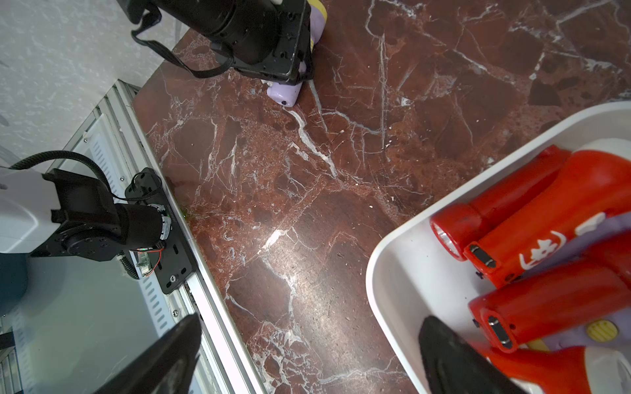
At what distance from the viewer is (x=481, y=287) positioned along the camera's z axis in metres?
0.22

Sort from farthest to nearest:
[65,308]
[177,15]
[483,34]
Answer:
[65,308]
[483,34]
[177,15]

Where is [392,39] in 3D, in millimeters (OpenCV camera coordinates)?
(107, -186, 278)

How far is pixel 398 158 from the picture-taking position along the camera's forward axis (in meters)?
0.26

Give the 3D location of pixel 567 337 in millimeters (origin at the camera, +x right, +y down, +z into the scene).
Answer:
(194, 97, 165)

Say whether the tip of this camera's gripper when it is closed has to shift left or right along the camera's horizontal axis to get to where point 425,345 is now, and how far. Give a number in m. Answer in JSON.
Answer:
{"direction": "right", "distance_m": 0.047}

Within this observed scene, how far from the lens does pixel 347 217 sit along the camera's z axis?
27.3 centimetres

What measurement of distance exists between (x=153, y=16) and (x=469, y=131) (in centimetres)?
30.0

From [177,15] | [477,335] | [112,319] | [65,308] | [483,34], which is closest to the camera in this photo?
[177,15]

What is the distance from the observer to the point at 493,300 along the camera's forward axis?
172mm

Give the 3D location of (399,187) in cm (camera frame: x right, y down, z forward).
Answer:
(10.7, -1.2, 25.7)

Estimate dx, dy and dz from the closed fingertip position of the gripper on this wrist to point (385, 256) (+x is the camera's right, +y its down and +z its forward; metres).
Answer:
(0.086, 0.010, 0.154)

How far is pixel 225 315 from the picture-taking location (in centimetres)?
31.5

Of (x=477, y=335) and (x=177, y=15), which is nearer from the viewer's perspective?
(x=177, y=15)

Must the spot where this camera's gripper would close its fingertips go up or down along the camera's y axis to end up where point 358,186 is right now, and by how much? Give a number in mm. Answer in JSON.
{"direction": "up", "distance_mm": 65}

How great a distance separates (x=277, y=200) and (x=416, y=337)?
218mm

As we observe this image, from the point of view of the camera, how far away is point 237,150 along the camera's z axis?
340mm

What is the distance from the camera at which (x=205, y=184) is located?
35.3cm

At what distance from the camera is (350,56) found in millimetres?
295

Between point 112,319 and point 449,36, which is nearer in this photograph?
point 449,36

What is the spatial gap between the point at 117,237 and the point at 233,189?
0.15m

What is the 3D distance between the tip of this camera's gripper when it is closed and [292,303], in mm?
205

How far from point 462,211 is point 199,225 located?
1.134ft

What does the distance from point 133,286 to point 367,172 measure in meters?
0.42

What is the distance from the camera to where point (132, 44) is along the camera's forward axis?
0.43 metres

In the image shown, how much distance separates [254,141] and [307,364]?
11.26 inches

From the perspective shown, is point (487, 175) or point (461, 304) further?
point (461, 304)
